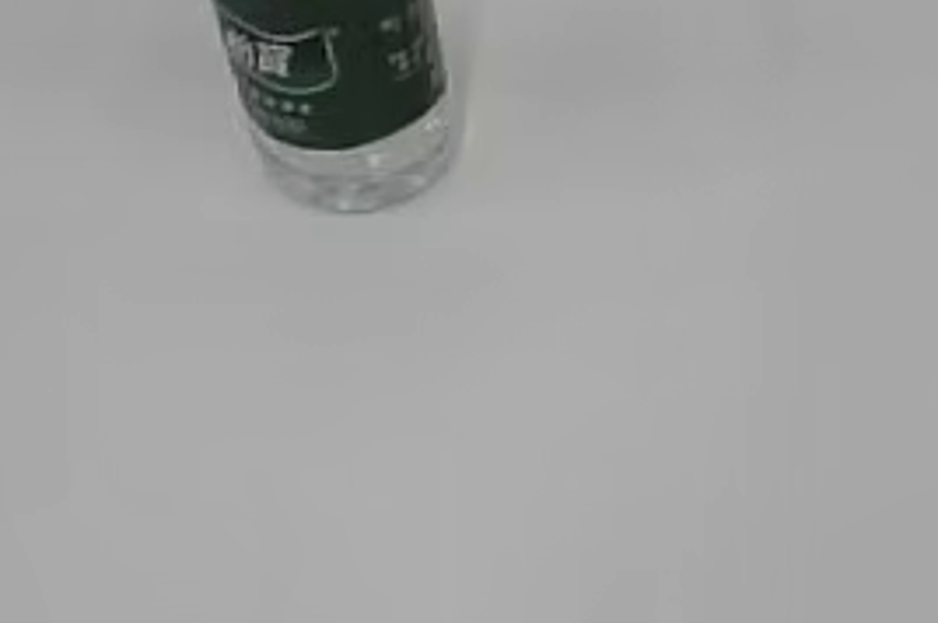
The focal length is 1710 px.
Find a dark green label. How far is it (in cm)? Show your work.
Pixel: (334, 54)
Opposite edges: (234, 64), (436, 23)
Span in the image = sqrt((436 - 234)^2 + (64 - 23)^2) = 206 px
Real span ≈ 5.5 cm
Depth = focal length * real span / span in the image = 1710 * 5.5 / 206 = 45.7 cm
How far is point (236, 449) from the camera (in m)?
0.440
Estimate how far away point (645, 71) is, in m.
0.522
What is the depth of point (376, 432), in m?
0.442
